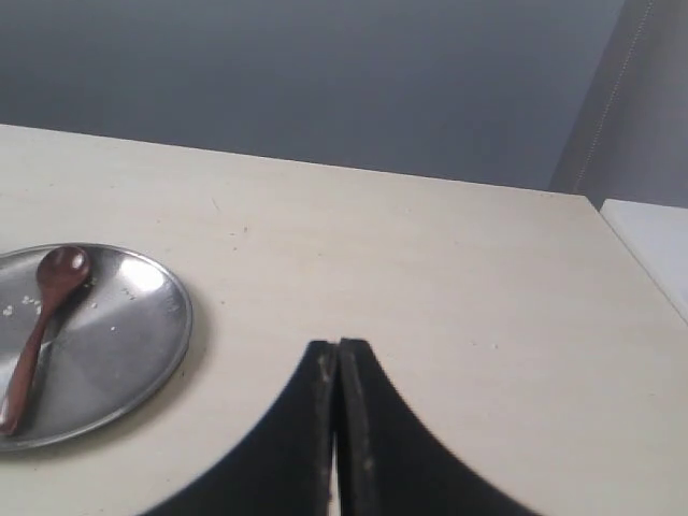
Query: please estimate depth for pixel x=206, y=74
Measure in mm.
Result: 901
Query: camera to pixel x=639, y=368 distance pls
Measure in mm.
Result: 466
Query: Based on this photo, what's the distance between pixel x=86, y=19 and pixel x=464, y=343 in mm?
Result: 777
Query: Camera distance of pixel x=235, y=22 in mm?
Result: 855
